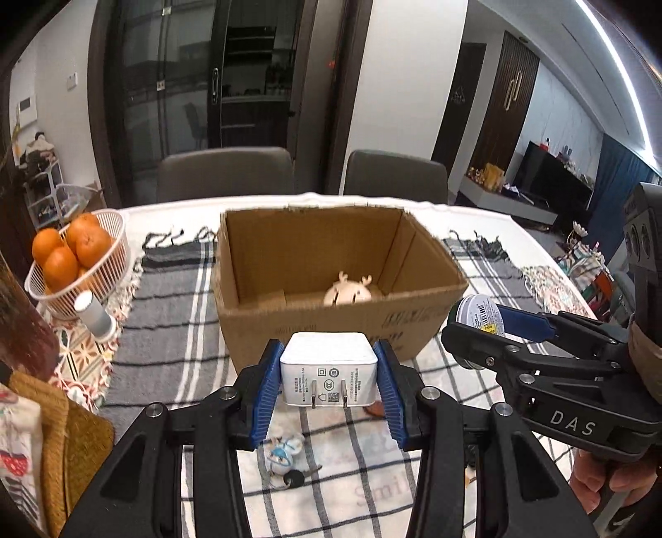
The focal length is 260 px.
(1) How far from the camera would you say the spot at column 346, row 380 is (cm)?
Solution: 10.2 cm
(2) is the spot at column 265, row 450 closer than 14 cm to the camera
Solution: No
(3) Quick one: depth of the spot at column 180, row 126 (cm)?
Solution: 107.0 cm
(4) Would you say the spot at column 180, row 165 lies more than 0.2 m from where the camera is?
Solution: Yes
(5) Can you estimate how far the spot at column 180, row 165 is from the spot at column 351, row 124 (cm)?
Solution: 102.8 cm
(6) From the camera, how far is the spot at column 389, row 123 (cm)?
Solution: 123.2 cm
